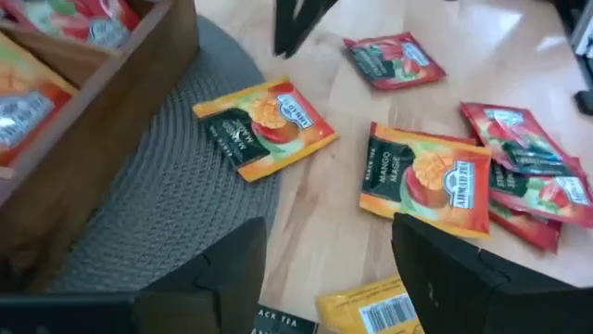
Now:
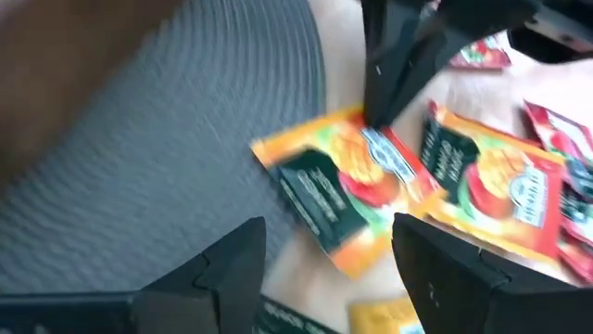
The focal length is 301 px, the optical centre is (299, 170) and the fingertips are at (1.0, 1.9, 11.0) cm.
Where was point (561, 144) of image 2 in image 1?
[498, 131]
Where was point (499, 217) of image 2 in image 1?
[436, 206]
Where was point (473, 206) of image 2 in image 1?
[413, 200]
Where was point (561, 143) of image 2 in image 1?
[497, 131]
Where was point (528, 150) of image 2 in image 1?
[459, 147]
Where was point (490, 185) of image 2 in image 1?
[426, 181]
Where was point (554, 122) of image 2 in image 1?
[491, 115]
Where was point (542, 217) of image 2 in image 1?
[472, 200]
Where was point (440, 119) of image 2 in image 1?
[380, 134]
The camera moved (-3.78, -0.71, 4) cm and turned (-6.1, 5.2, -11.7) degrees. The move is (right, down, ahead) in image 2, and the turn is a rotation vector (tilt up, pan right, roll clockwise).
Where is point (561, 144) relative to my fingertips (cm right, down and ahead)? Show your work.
Match in image 1: (498, 131)
Lens distortion: small
Corrected for the turn = (498, 131) rotated by (6.1, -5.2, 11.7) degrees = (470, 138)
Shift in x = 470 - 561 = -91 px
Pixels from centre = 470 - 299 = 171 px
Depth = (focal length × move right - pixels from centre × move ahead) / shift = (301 × (-3.78) - 171 × 4) / (-91) = (-1137.78 - 684) / (-91) = -1821.78 / (-91) = 20.0 cm
Right of the camera ≈ 17.7 cm
Down from the camera ≈ -1.8 cm
From the fingertips = (right, down, depth) - fingertips = (17.7, -1.8, 20.0) - (1.0, 1.9, 11.0) = (16.7, -3.7, 9.0) cm
Between the fingers? no
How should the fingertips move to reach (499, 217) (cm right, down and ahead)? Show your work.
Match in image 1: (436, 206)
Lens distortion: small
Corrected for the turn = (436, 206) rotated by (6.1, -5.2, 11.7) degrees = (397, 196)
Shift in x = 397 - 499 = -102 px
Pixels from centre = 397 - 299 = 98 px
Depth = (focal length × move right - pixels from centre × move ahead) / shift = (301 × (-3.78) - 98 × 4) / (-102) = (-1137.78 - 392) / (-102) = -1529.78 / (-102) = 15.0 cm
Right of the camera = (x - centre x) × depth / focal length = (499 - 299) × 15.0 / 301 = 10.0 cm
Down from the camera = (y - centre y) × depth / focal length = (217 - 170) × 15.0 / 301 = 2.3 cm
From the fingertips = (right, down, depth) - fingertips = (10.0, 2.3, 15.0) - (1.0, 1.9, 11.0) = (9.0, 0.4, 4.0) cm
Between the fingers? no
